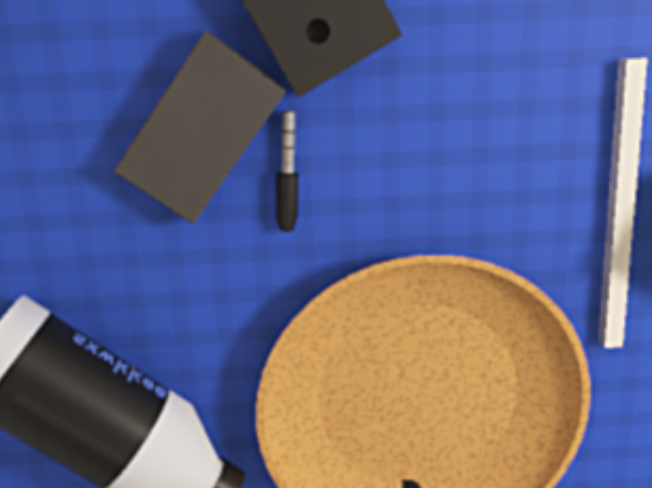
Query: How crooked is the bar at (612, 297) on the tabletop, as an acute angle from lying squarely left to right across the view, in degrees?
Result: 87
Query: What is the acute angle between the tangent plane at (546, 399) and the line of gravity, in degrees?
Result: 65
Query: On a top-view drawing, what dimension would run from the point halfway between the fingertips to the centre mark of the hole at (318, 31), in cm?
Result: 8.5
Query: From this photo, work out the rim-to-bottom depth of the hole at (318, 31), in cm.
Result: 0.7
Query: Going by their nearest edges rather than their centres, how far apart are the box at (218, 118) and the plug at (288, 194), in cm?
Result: 0.5
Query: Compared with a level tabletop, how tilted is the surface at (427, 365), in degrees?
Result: 0
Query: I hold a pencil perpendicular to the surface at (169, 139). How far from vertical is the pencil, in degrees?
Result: 0
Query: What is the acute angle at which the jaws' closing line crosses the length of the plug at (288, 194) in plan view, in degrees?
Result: 86
